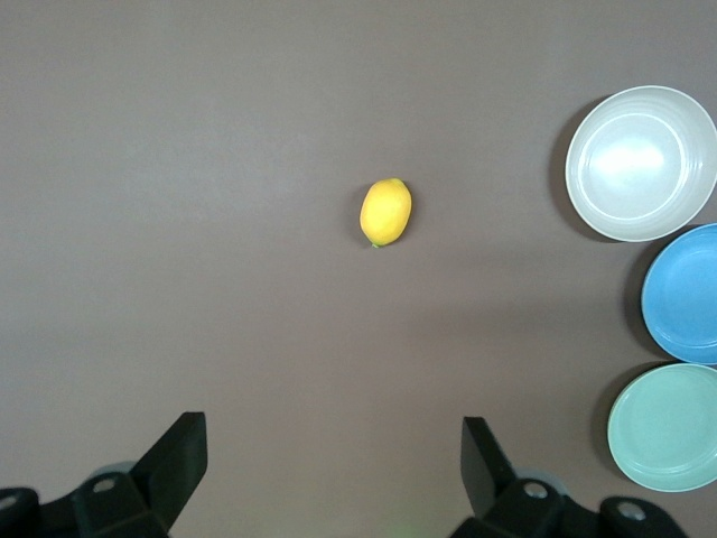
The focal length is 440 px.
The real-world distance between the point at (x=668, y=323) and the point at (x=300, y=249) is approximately 53.0 centimetres.
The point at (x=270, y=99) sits 58.1 centimetres from the camera.
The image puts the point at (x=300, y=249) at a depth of 61.3 centimetres.
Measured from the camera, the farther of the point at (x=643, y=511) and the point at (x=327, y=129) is the point at (x=327, y=129).
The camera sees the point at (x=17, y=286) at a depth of 63.2 centimetres.
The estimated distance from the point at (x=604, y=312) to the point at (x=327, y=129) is 46.6 centimetres.
